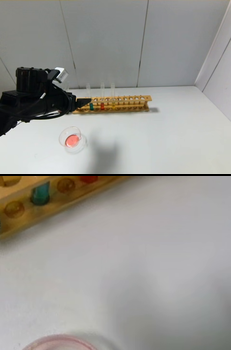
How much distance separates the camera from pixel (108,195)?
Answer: 34.5 cm
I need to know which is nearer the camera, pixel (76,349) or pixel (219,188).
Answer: Pixel (76,349)
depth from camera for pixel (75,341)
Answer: 29.6 cm
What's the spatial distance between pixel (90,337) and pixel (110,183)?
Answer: 16.0 cm
